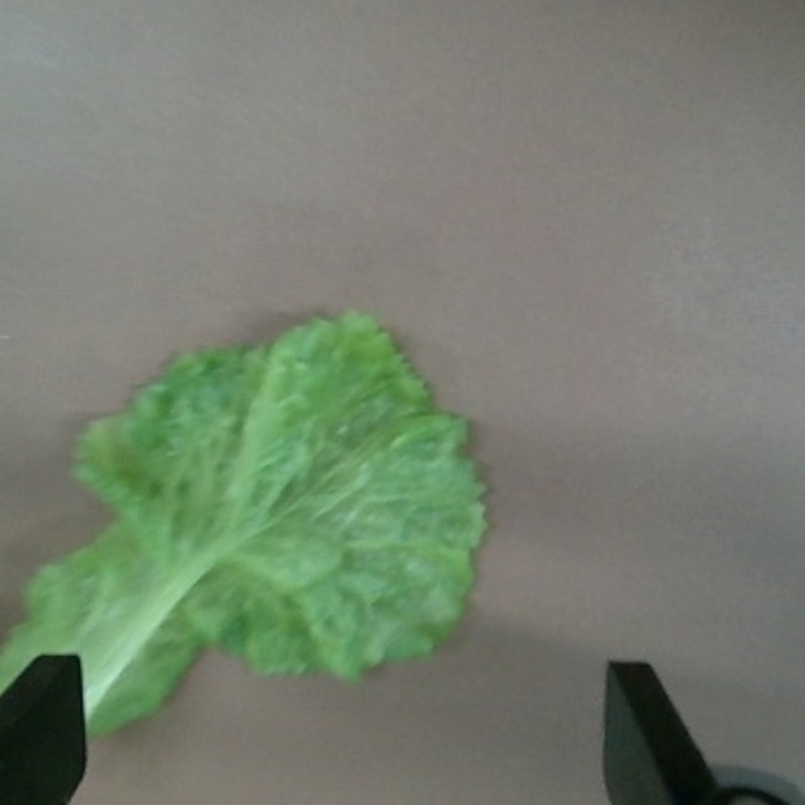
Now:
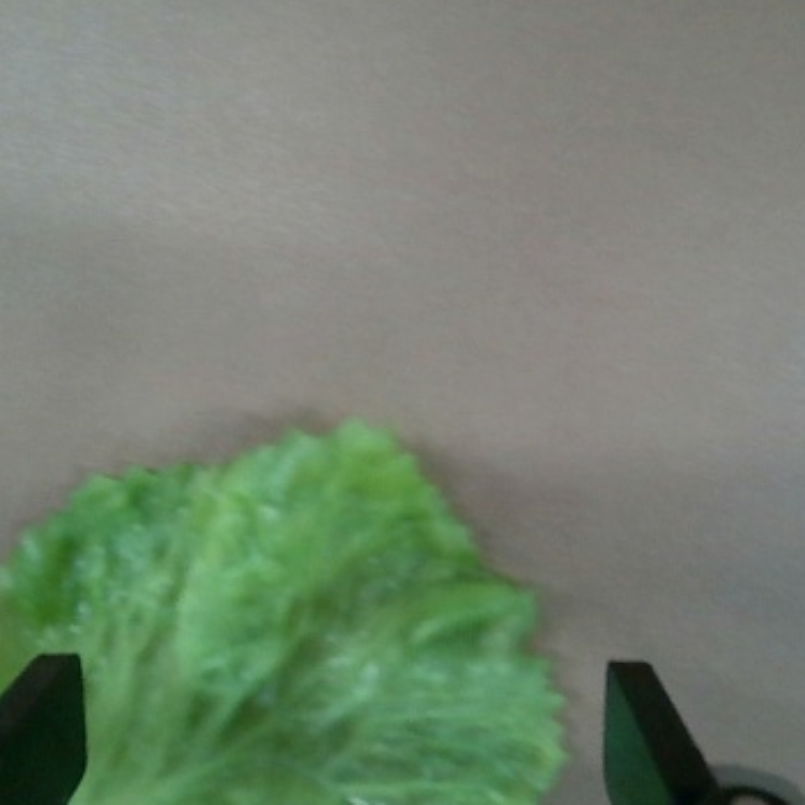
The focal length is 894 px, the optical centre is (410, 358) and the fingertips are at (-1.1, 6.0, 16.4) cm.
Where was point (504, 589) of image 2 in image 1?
[446, 418]
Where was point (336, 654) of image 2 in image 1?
[342, 461]
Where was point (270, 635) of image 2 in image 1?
[302, 445]
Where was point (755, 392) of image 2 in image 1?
[606, 294]
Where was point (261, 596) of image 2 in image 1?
[296, 420]
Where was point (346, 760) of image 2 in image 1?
[349, 525]
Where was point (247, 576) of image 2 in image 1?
[288, 405]
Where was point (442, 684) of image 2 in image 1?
[409, 476]
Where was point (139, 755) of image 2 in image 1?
[222, 521]
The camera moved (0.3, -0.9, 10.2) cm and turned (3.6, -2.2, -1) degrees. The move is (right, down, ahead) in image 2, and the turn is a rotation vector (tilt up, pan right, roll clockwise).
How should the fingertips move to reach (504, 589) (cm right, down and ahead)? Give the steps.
Same point in image 1: (446, 418)
Lens distortion: small
With the camera's turn undone = (446, 418) rotated by (-3.6, 2.2, 1) degrees = (479, 476)
Parallax in y = 476 - 589 = -113 px
Pixels from centre = 476 - 358 = 118 px
Depth = (focal length * move down - pixels from centre * move ahead) / parallax = (894 * (-0.9) - 118 * 10.2) / (-113) = (-804.6 - 1203.6) / (-113) = -2008.2 / (-113) = 17.8 cm
Right of the camera = (x - centre x) * depth / focal length = (504 - 410) * 17.8 / 894 = 1.9 cm
Down from the camera = (y - centre y) * depth / focal length = (589 - 358) * 17.8 / 894 = 4.6 cm
Offset = (right, down, depth) - fingertips = (1.9, 4.6, 17.8) - (-1.1, 6.0, 16.4) = (3.0, -1.4, 1.4) cm
Between the fingers? maybe
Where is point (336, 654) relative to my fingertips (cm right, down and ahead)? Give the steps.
Same point in image 1: (342, 461)
Lens distortion: small
With the camera's turn undone = (342, 461) rotated by (-3.6, 2.2, 1) degrees = (374, 517)
Parallax in y = 517 - 654 = -137 px
Pixels from centre = 517 - 358 = 159 px
Depth = (focal length * move down - pixels from centre * move ahead) / parallax = (894 * (-0.9) - 159 * 10.2) / (-137) = (-804.6 - 1621.8) / (-137) = -2426.4 / (-137) = 17.7 cm
Right of the camera = (x - centre x) * depth / focal length = (336 - 410) * 17.7 / 894 = -1.5 cm
Down from the camera = (y - centre y) * depth / focal length = (654 - 358) * 17.7 / 894 = 5.9 cm
Offset = (right, down, depth) - fingertips = (-1.5, 5.9, 17.7) - (-1.1, 6.0, 16.4) = (-0.4, -0.1, 1.3) cm
Between the fingers? maybe
